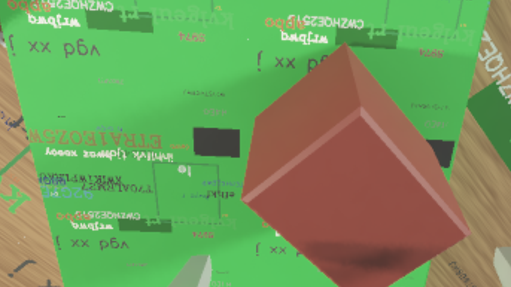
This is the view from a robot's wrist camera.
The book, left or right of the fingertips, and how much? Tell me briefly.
Best guess: 44 millimeters to the left.
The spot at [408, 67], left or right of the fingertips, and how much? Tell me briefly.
Best guess: 25 millimeters to the right.
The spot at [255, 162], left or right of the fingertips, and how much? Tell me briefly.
Best guess: 29 millimeters to the left.
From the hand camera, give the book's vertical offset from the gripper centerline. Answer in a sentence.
Offset is 47 millimeters up.
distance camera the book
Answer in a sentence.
It's roughly 185 millimeters from the lens.
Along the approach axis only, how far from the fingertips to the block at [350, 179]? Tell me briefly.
Looks like 11 millimeters.
